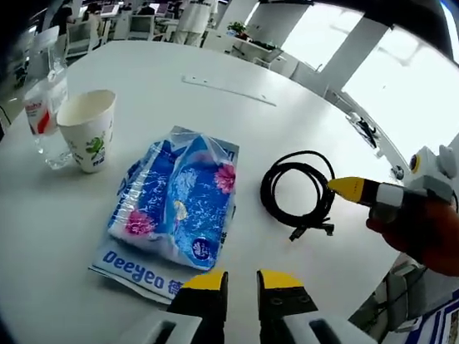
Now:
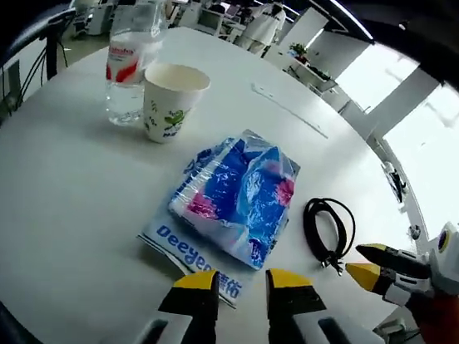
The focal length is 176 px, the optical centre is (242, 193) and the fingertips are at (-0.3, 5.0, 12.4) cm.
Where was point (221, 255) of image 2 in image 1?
[171, 264]
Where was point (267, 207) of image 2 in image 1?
[208, 200]
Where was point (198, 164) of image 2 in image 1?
[129, 181]
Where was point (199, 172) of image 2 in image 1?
[129, 189]
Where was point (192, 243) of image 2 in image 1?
[138, 261]
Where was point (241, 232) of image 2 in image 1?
[169, 240]
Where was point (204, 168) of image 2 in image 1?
[135, 182]
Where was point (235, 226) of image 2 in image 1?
[162, 236]
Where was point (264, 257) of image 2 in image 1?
[215, 253]
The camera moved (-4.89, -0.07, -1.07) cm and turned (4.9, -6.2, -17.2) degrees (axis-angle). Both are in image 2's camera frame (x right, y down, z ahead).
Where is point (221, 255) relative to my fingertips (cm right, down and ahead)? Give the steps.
Same point in image 1: (171, 264)
Lens distortion: too large to triangulate
Depth ≈ 15.4 cm
Right of the camera ≈ -1.9 cm
Down from the camera ≈ 5.7 cm
From the fingertips = (right, down, depth) - fingertips = (-1.9, 5.7, 15.4) - (-0.3, 5.0, 12.4) = (-1.6, 0.7, 3.0) cm
Between the fingers? no
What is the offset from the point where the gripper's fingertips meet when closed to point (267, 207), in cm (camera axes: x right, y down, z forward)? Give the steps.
Same point in image 1: (208, 200)
Lens distortion: small
With the camera's turn undone = (208, 200) rotated by (-4.9, 6.2, 17.2) degrees = (224, 207)
Shift in x = 224 - 267 = -43 px
Pixels from centre = 224 - 242 = -18 px
Depth = (focal length * move right - pixels from centre * move ahead) / shift = (176 * (-4.89) - (-18) * (-1.07)) / (-43) = (-860.64 - 19.26) / (-43) = -879.9 / (-43) = 20.5 cm
Right of the camera = (x - centre x) * depth / focal length = (267 - 242) * 20.5 / 176 = 2.9 cm
Down from the camera = (y - centre y) * depth / focal length = (207 - 193) * 20.5 / 176 = 1.6 cm
From the fingertips = (right, down, depth) - fingertips = (2.9, 1.6, 20.5) - (-0.3, 5.0, 12.4) = (3.2, -3.4, 8.1) cm
Between the fingers? no
